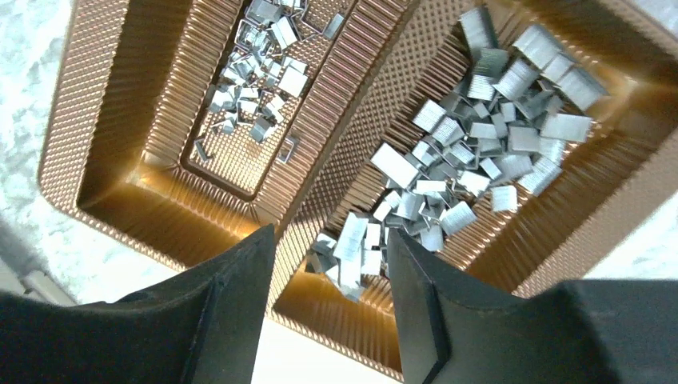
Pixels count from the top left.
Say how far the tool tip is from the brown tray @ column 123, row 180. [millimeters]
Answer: about 129 millimeters
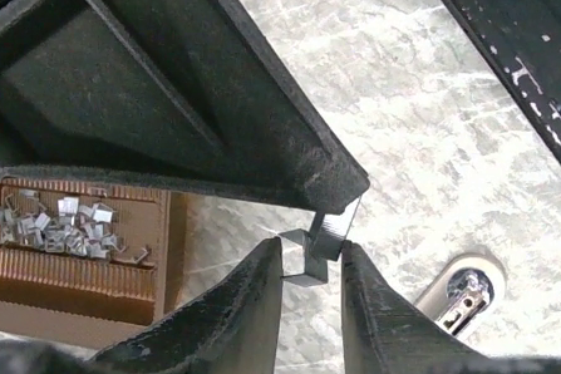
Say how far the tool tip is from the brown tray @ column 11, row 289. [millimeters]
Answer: about 321 millimeters
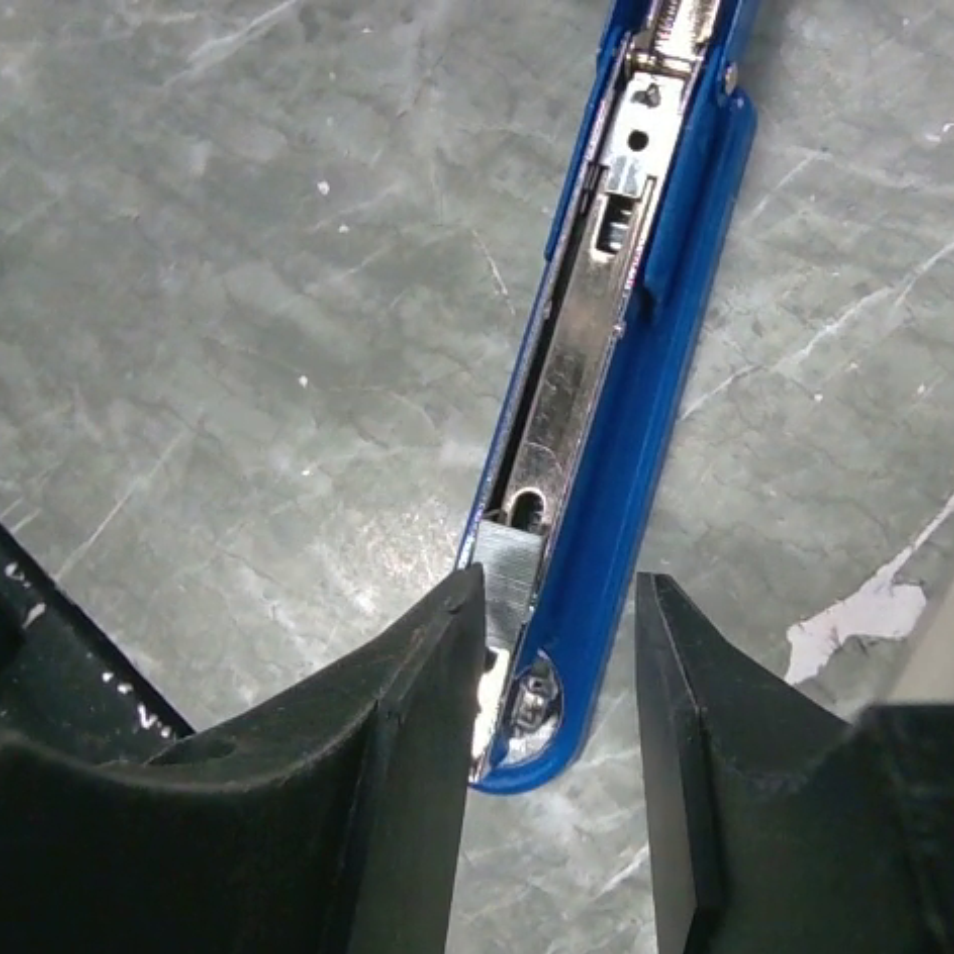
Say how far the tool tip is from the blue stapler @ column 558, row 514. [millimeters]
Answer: about 17 millimeters
